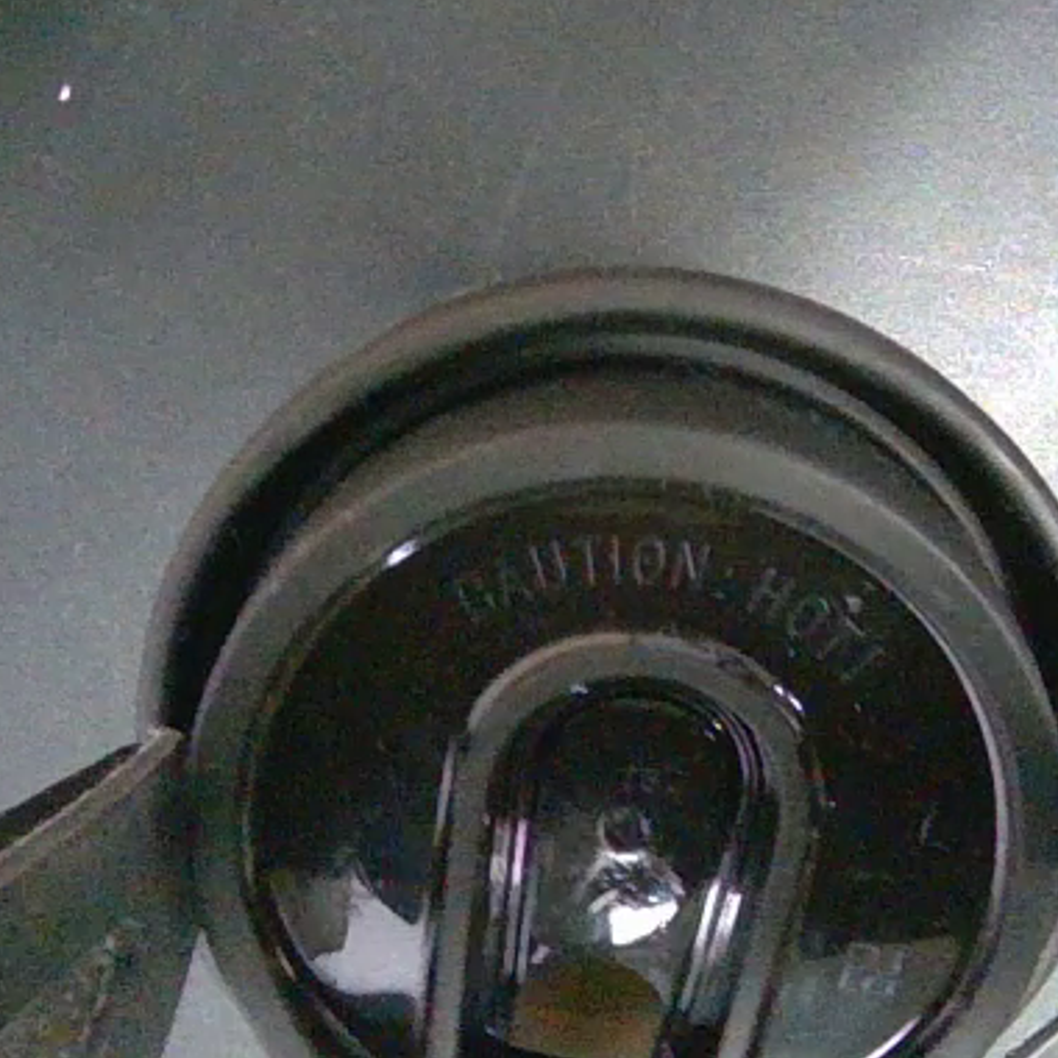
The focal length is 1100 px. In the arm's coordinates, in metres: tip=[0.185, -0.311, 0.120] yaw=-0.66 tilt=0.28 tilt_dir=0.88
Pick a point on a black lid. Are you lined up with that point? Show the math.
Black lid: pixel (650, 591)
Where the gripper would land: (658, 808)
Gap right in the picture ≈ -0.001 m
Gap up in the picture ≈ 0.022 m
Picture right, in the arm's axes = (cos(yaw), sin(yaw)) = (cos(-0.66), sin(-0.66)) = (0.790, -0.613)
Picture up, in the arm's axes = (-sin(yaw), cos(yaw)) = (0.613, 0.790)
Move = gap right × picture right + gap up × picture up = -0.001 × (0.790, -0.613) + 0.022 × (0.613, 0.790) = (0.013, 0.018) m
New position = tip + move = (0.185, -0.311) + (0.013, 0.018) = (0.198, -0.293) m
Length of the move = √(0.013² + 0.018²) = 0.022 m
Lined up (within 0.02 m)? 0.022 ≥ 0.02, so no
